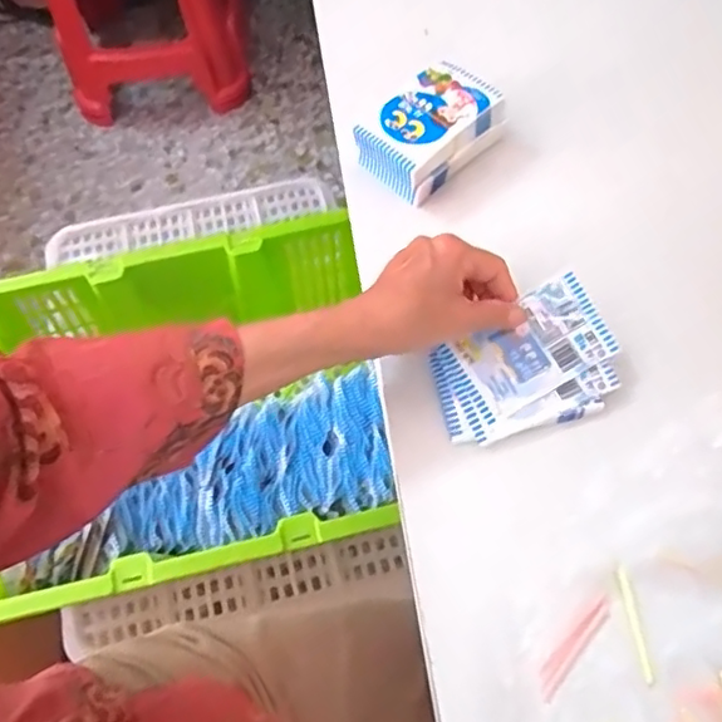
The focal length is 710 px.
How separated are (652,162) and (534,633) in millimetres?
514

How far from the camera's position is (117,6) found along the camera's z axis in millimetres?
1576

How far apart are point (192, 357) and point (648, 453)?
0.258 m

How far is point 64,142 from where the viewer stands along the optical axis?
56.28 inches

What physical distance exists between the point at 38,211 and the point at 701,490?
4.351 ft

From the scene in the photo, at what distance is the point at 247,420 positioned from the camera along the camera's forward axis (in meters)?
0.764

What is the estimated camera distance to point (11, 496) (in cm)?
33.6

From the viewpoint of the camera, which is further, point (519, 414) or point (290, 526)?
point (290, 526)

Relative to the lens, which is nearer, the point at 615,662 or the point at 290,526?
the point at 615,662

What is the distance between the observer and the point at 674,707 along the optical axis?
0.393m

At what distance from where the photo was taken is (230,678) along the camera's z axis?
0.483 metres

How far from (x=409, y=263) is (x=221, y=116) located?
3.771ft

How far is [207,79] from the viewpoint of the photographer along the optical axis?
4.564 ft

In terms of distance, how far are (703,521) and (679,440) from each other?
1.89 inches

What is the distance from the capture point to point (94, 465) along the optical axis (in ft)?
1.186

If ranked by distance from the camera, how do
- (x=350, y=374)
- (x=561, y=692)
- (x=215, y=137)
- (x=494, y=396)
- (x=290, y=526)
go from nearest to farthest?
1. (x=561, y=692)
2. (x=494, y=396)
3. (x=290, y=526)
4. (x=350, y=374)
5. (x=215, y=137)

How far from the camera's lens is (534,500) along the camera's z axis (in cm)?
45.0

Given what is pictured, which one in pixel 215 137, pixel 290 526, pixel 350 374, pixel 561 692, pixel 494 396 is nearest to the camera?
pixel 561 692

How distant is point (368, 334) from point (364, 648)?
251 millimetres

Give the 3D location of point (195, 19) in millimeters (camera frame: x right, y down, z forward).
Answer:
(-299, -616, 1266)

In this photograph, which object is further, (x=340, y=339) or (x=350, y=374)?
(x=350, y=374)

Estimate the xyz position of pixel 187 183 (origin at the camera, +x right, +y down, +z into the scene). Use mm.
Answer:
(-347, -355, 1411)

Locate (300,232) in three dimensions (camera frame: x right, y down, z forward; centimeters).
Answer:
(-6.6, -14.1, 77.7)
